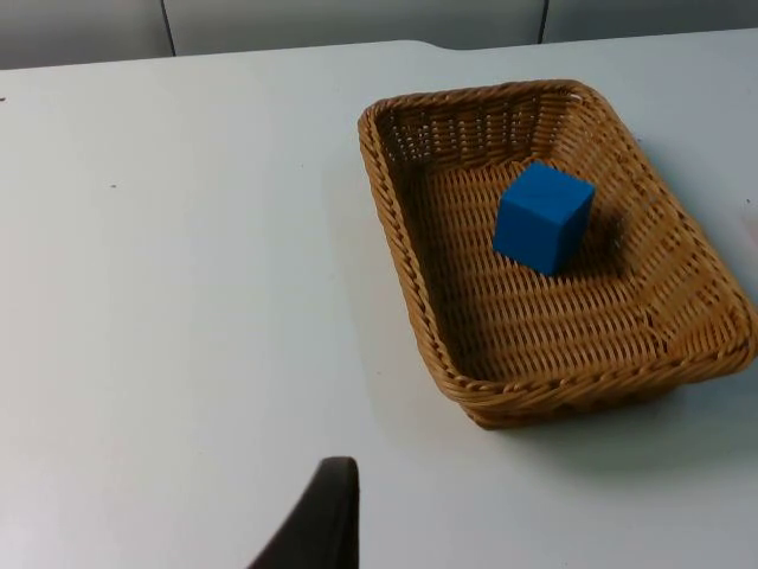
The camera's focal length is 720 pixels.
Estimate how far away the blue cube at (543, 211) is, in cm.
50.9
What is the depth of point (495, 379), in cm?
46.5
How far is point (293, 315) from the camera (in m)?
0.518
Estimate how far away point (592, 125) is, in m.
0.577
